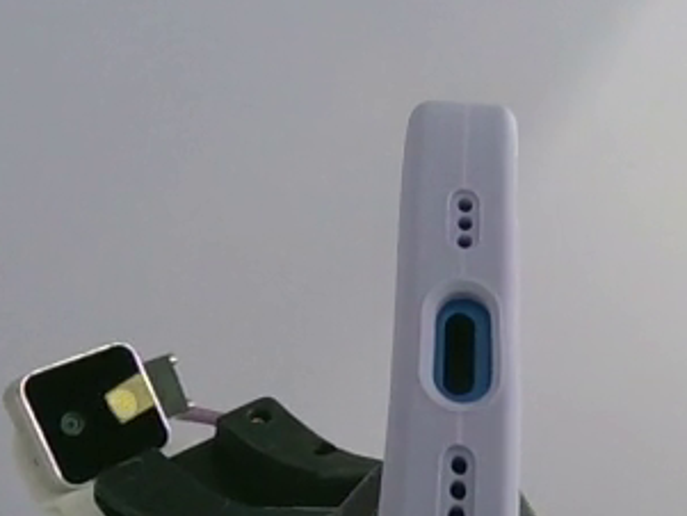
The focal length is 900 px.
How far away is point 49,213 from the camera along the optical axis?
30.33 inches

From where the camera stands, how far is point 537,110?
81.5 cm

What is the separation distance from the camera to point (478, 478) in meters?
0.084

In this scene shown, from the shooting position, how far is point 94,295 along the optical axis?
2.552 feet

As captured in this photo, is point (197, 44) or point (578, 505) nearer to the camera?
point (197, 44)

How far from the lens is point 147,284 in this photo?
78.1 centimetres

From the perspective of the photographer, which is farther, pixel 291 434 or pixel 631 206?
pixel 631 206

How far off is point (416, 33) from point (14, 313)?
0.407 meters

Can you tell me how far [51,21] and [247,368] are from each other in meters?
0.311

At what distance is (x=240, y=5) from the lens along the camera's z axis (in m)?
0.777

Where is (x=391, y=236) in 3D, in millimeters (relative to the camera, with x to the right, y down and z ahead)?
(43, -18, 804)

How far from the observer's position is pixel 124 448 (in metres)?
0.321

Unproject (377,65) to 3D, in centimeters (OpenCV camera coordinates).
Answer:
(3.2, -16.1, 79.5)

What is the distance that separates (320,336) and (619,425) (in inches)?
12.02

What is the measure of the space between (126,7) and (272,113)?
13.4 cm

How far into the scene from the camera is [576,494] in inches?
33.12

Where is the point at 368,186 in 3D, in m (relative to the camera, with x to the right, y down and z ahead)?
(0.024, -0.061, 0.799)

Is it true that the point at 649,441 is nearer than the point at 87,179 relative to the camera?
No

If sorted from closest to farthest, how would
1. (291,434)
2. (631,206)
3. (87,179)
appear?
(291,434)
(87,179)
(631,206)

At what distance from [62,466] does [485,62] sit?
1.950ft

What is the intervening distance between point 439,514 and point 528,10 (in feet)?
2.561

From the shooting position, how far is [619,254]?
0.832m

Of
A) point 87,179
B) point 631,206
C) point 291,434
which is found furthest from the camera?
point 631,206
